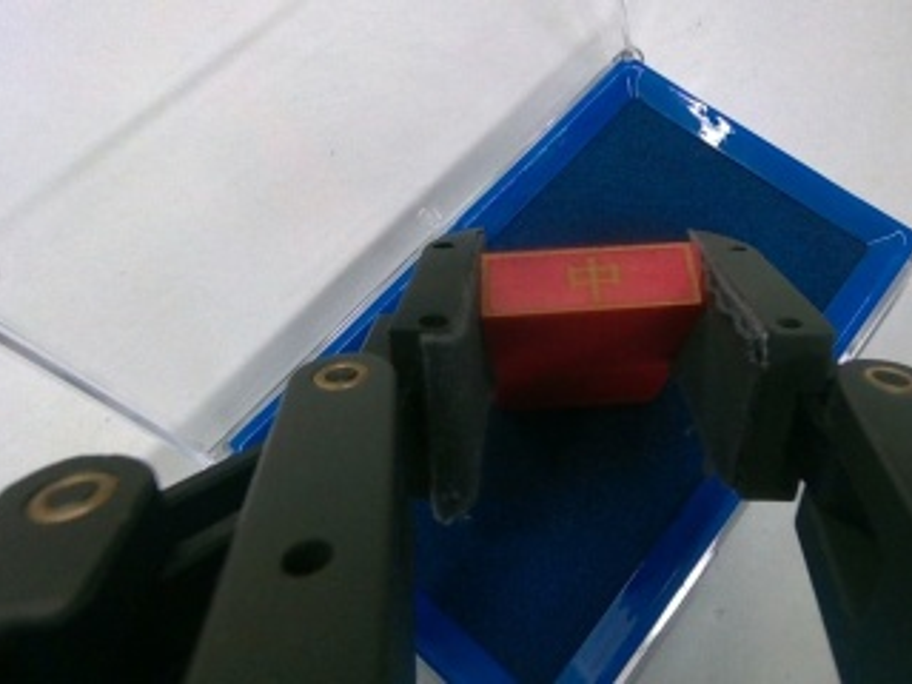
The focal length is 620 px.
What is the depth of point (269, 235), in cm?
15.5
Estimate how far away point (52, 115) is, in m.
0.167
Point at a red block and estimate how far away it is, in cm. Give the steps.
Location: (591, 323)
Opposite edges: (486, 331), (694, 320)
Apparent size = sqrt((694 - 486)^2 + (331 - 320)^2) = 208 px
Real size: about 3.0 cm
Depth = focal length * real size / apparent size = 620 * 3.0 / 208 = 8.9 cm
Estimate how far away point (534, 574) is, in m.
0.112
